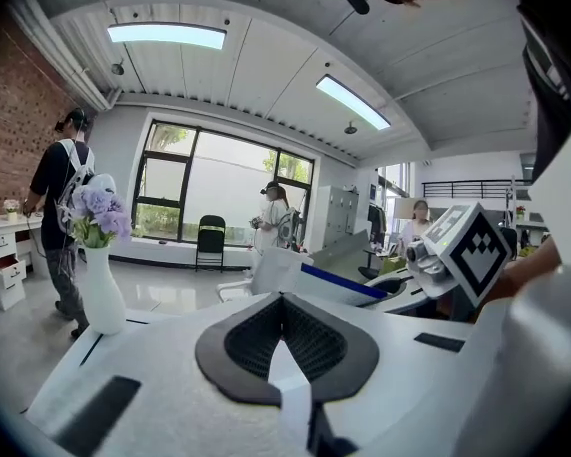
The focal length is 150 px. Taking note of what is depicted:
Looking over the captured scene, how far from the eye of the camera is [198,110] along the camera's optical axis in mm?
1918

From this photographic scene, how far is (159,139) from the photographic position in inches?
79.70

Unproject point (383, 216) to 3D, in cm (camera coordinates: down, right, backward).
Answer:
(-30.8, 276.2, -387.4)

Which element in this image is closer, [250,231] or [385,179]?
[250,231]

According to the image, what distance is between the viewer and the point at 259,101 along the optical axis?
196.5 cm

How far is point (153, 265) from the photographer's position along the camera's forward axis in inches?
80.09

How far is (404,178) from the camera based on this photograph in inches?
207.66

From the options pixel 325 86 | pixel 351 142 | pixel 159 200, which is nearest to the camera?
pixel 325 86

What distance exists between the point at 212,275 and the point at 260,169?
2.25 m

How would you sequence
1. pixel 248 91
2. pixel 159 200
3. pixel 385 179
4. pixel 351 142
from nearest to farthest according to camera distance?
pixel 248 91 < pixel 159 200 < pixel 351 142 < pixel 385 179

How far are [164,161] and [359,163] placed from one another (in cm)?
448.0

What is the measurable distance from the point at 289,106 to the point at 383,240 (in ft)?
13.60

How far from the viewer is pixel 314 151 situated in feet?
10.40

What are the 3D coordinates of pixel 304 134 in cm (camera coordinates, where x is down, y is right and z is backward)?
(-198.6, 41.7, -286.6)

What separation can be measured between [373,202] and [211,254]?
462.1 cm

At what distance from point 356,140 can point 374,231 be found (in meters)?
2.35

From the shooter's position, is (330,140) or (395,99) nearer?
(395,99)

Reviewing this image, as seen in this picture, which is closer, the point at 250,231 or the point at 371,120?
the point at 371,120

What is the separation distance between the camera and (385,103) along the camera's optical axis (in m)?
1.53

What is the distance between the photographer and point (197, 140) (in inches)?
91.58

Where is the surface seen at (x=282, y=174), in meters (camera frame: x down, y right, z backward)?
(-1.193, -0.062, -3.216)

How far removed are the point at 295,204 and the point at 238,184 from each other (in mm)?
1366

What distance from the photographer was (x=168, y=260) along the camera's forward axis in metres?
2.15
